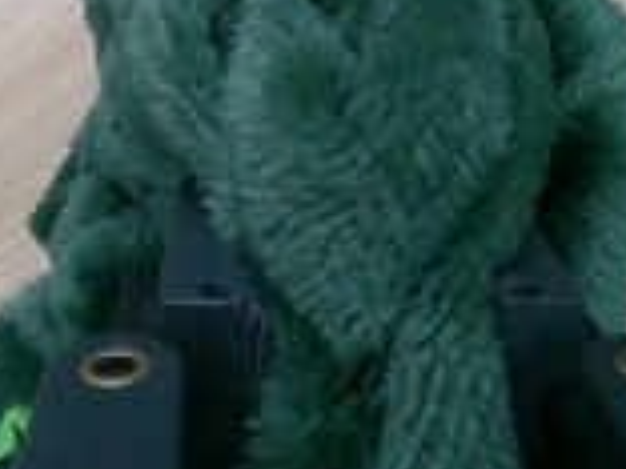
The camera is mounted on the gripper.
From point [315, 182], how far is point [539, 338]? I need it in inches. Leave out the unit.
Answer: 1.0
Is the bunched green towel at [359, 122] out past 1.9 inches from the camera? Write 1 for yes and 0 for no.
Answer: 1
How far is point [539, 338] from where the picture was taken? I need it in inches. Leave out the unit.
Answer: 3.1
